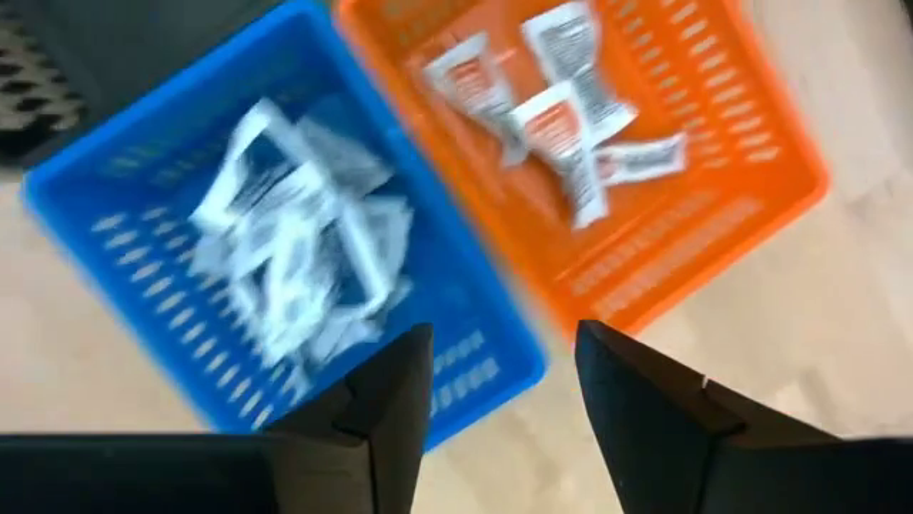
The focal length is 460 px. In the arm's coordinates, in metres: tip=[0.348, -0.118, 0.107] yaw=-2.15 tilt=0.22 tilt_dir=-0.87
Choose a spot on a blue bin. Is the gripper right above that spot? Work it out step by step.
Blue bin: at (286, 271)
Where the gripper would land: (479, 290)
Gap right in the image ≈ -0.070 m
Gap up in the image ≈ 0.004 m
Image right, in the arm's axes = (cos(yaw), sin(yaw)) = (cos(-2.15), sin(-2.15)) = (-0.547, -0.837)
Image up, in the arm's axes = (-sin(yaw), cos(yaw)) = (0.837, -0.547)
Move = gap right × image right + gap up × image up = -0.070 × (-0.547, -0.837) + 0.004 × (0.837, -0.547) = (0.042, 0.056) m
Goal = tip + move = (0.348, -0.118) + (0.042, 0.056) = (0.390, -0.062) m
Length of the move = √(0.042² + 0.056²) = 0.070 m
Lined up (within 0.02 m)? 0.070 ≥ 0.02, so no
